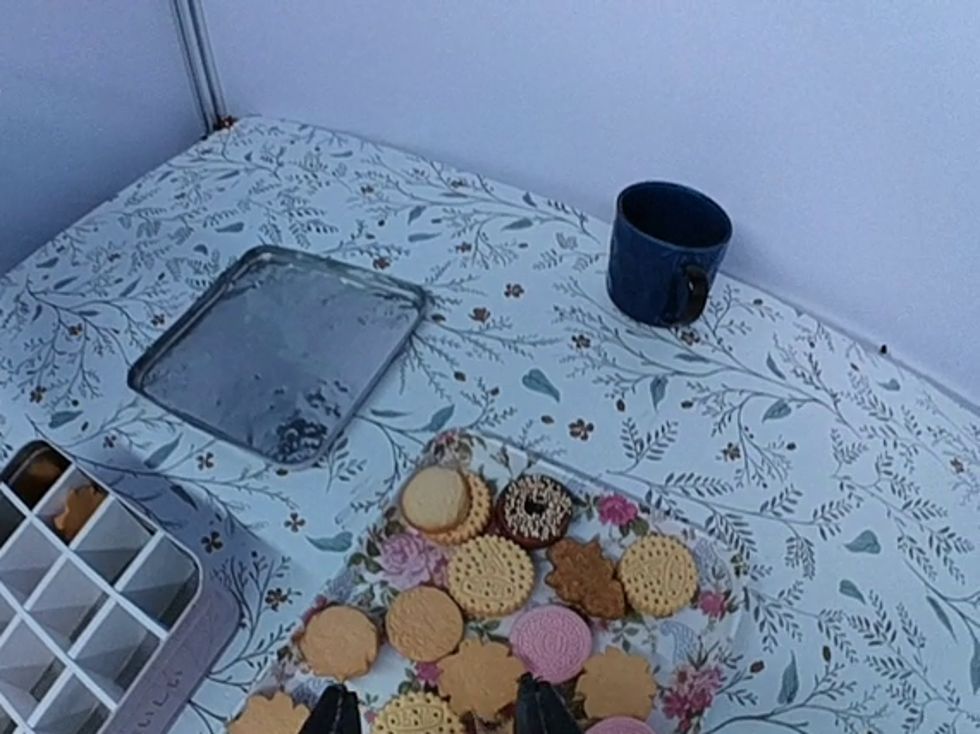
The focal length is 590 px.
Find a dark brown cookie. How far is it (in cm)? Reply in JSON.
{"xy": [535, 507], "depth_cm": 32.6}
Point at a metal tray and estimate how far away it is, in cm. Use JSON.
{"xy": [270, 361], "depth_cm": 42.4}
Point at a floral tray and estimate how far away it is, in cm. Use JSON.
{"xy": [688, 645], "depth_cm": 28.4}
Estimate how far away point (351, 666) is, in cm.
27.6
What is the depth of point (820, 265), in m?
0.429
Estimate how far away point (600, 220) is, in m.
0.526
